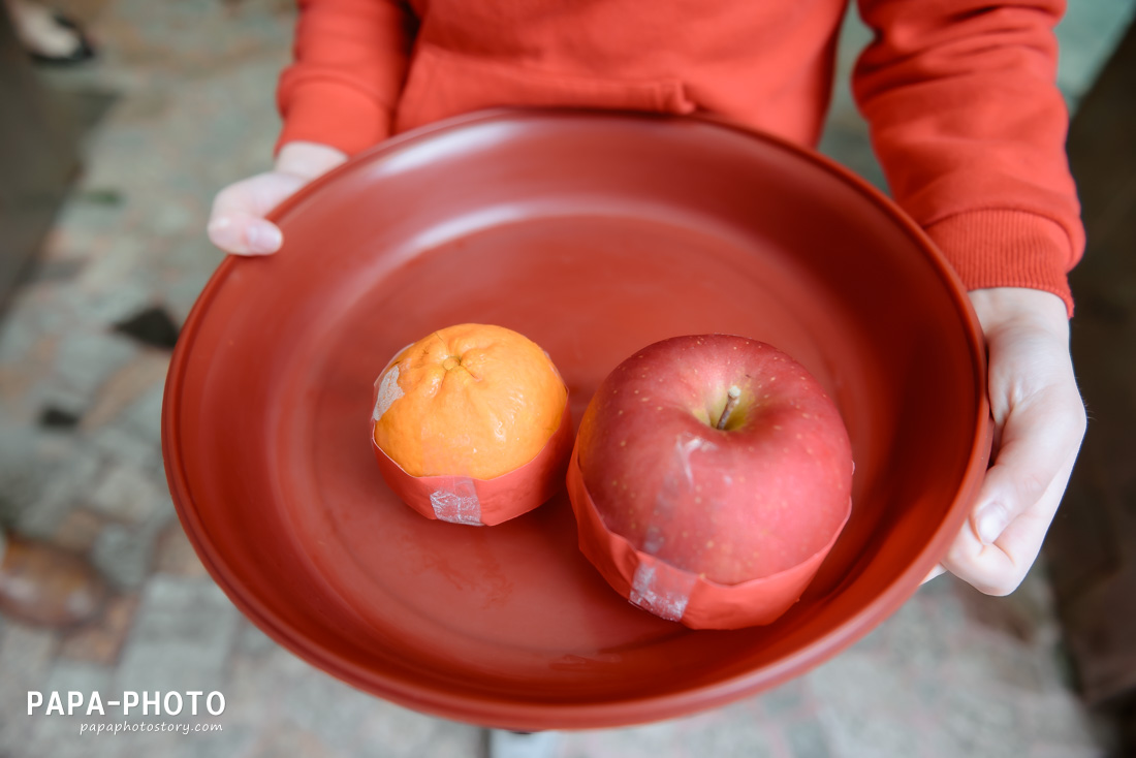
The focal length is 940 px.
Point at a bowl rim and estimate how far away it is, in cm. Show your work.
Pixel: (593, 709)
Opposite edges: (184, 522), (990, 442)
Span in the image = sqrt((990 - 184)**2 + (522 - 442)**2) = 810 px
Real span ~ 24.9 cm
Depth = focal length * real span / span in the image = 940 * 24.9 / 810 = 28.9 cm
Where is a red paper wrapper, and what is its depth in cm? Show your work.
Pixel: (682, 583)
Opposite edges: (579, 540), (788, 608)
Span in the image = sqrt((788 - 579)**2 + (608 - 540)**2) = 220 px
Real span ~ 7.2 cm
Depth = focal length * real span / span in the image = 940 * 7.2 / 220 = 30.8 cm
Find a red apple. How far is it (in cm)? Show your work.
Pixel: (717, 460)
Opposite edges: (590, 405), (847, 513)
Span in the image = sqrt((847 - 590)**2 + (513 - 405)**2) = 279 px
Real span ~ 9.0 cm
Depth = focal length * real span / span in the image = 940 * 9.0 / 279 = 30.3 cm
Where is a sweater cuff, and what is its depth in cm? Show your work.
Pixel: (1007, 250)
Opposite edges: (926, 229), (1071, 266)
Span in the image = sqrt((1071 - 926)**2 + (266 - 229)**2) = 150 px
Real span ~ 6.2 cm
Depth = focal length * real span / span in the image = 940 * 6.2 / 150 = 38.9 cm
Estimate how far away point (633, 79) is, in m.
0.43
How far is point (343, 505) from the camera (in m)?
0.36
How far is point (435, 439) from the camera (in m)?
0.33
